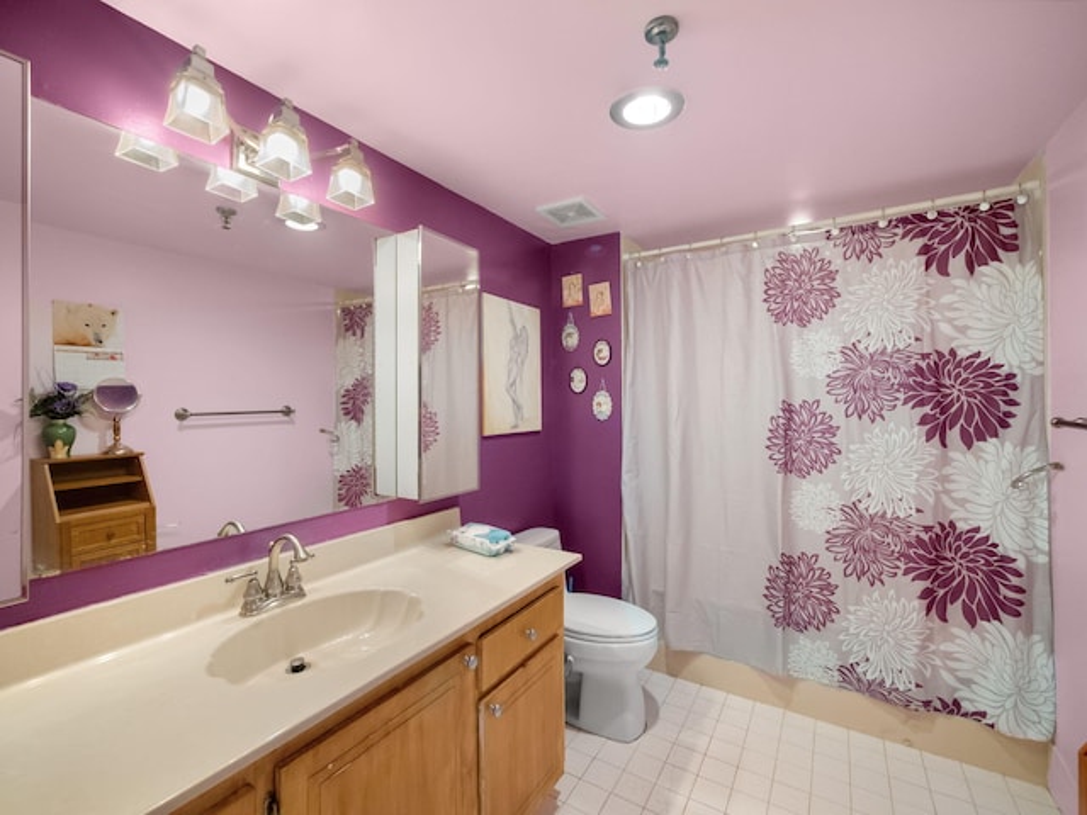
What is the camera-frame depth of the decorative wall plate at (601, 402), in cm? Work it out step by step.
Edge pixels: (602, 382), (601, 421)
True span parallel to the image plane ≈ 20.5 cm
Span in the image = √((602 - 601)² + (421 - 382)²) = 39 px
Focal length ≈ 470 px
Distance = focal length × true span / span in the image = 470 × 20.5 / 39 = 247.1 cm
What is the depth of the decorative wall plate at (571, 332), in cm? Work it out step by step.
Edge pixels: (570, 312), (570, 352)
True span parallel to the image plane ≈ 21.5 cm
Span in the image = 352 - 312 = 40 px
Distance = focal length × true span / span in the image = 470 × 21.5 / 40 = 252.6 cm
